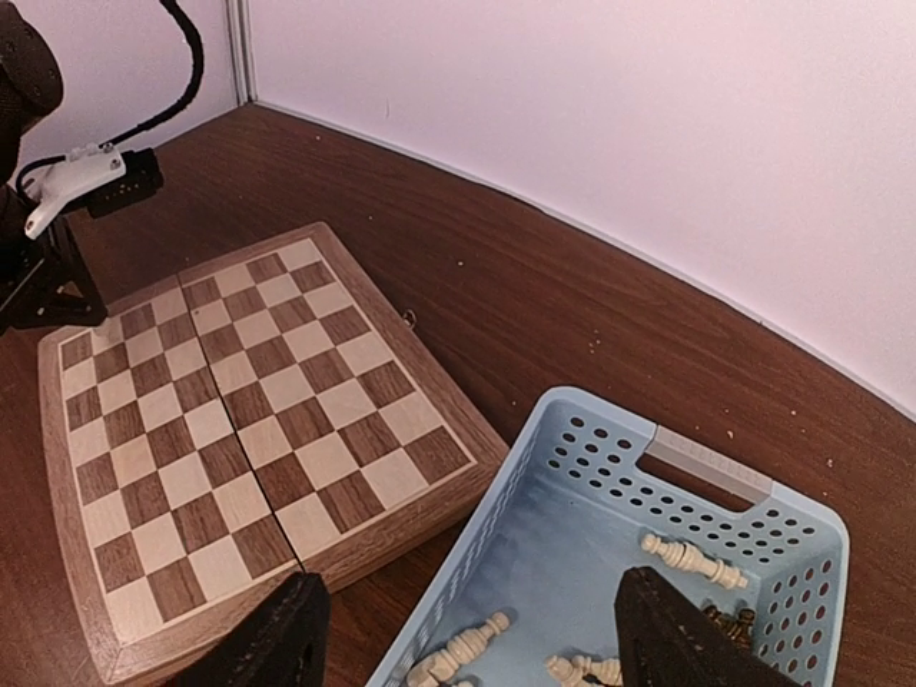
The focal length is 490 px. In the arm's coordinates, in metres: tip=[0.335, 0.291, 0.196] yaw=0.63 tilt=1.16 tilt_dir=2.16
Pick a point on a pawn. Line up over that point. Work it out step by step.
Pawn: at (598, 666)
Where the gripper would land: (442, 662)
Offset right in the picture ≈ 0.087 m
Offset up in the picture ≈ -0.006 m
Picture right, in the arm's axes = (cos(yaw), sin(yaw)) = (cos(0.63), sin(0.63)) = (0.808, 0.589)
Picture up, in the arm's axes = (-sin(yaw), cos(yaw)) = (-0.589, 0.808)
Move = offset right × picture right + offset up × picture up = 0.087 × (0.808, 0.589) + (-0.006) × (-0.589, 0.808) = (0.074, 0.046) m
Goal = tip + move = (0.335, 0.291) + (0.074, 0.046) = (0.409, 0.337) m
Length of the move = √(0.074² + 0.046²) = 0.087 m
Lined up before moving (within 0.02 m)? 0.087 ≥ 0.02, so no
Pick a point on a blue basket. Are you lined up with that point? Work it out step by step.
Blue basket: at (546, 550)
Where the gripper would land: (442, 662)
Offset right in the picture ≈ 0.063 m
Offset up in the picture ≈ 0.071 m
Picture right, in the arm's axes = (cos(yaw), sin(yaw)) = (cos(0.63), sin(0.63)) = (0.808, 0.589)
Picture up, in the arm's axes = (-sin(yaw), cos(yaw)) = (-0.589, 0.808)
Move = offset right × picture right + offset up × picture up = 0.063 × (0.808, 0.589) + 0.071 × (-0.589, 0.808) = (0.009, 0.094) m
Goal = tip + move = (0.335, 0.291) + (0.009, 0.094) = (0.344, 0.385) m
Length of the move = √(0.009² + 0.094²) = 0.094 m
Lined up (within 0.02 m)? 0.094 ≥ 0.02, so no
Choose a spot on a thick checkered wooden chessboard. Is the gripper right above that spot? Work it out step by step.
Thick checkered wooden chessboard: at (255, 421)
Where the gripper would land: (442, 662)
Offset right in the picture ≈ -0.123 m
Offset up in the picture ≈ 0.135 m
Picture right, in the arm's axes = (cos(yaw), sin(yaw)) = (cos(0.63), sin(0.63)) = (0.808, 0.589)
Picture up, in the arm's axes = (-sin(yaw), cos(yaw)) = (-0.589, 0.808)
Move = offset right × picture right + offset up × picture up = -0.123 × (0.808, 0.589) + 0.135 × (-0.589, 0.808) = (-0.179, 0.037) m
Goal = tip + move = (0.335, 0.291) + (-0.179, 0.037) = (0.156, 0.328) m
Length of the move = √((-0.179)² + 0.037²) = 0.183 m
Lined up (within 0.02 m)? 0.183 ≥ 0.02, so no
